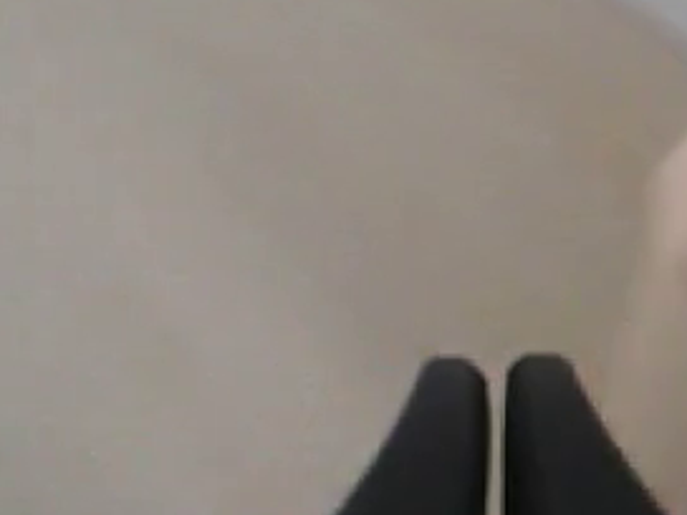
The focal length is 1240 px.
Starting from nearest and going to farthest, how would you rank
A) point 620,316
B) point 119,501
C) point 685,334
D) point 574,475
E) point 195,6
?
1. point 574,475
2. point 685,334
3. point 119,501
4. point 620,316
5. point 195,6

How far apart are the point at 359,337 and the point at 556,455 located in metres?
0.331

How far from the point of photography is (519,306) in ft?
1.448

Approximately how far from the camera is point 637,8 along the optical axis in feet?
1.887

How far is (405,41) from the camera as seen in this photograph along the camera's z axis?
1.756 feet

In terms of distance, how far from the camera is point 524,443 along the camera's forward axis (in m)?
0.100

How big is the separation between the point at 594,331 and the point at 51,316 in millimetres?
181

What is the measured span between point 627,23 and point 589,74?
49 mm

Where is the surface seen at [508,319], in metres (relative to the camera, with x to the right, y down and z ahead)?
(0.058, 0.022, 0.437)

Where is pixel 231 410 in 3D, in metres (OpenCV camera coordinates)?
(-0.034, 0.047, 0.404)

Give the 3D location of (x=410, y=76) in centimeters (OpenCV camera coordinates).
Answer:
(2.7, -7.5, 51.9)

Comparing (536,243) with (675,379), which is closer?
(675,379)

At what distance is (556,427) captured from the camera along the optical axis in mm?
100

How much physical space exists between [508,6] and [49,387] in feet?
0.900

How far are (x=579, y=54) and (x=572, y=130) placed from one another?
0.053 meters

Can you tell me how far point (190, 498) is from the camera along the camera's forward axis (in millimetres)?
384

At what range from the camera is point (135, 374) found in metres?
0.411

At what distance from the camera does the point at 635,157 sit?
0.502m

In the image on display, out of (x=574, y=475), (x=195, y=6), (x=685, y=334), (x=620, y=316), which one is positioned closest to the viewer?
(x=574, y=475)

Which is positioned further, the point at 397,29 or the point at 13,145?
the point at 397,29

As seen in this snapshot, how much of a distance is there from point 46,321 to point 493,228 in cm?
15.8

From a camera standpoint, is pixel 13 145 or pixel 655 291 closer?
pixel 655 291

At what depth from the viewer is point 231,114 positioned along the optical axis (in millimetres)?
492
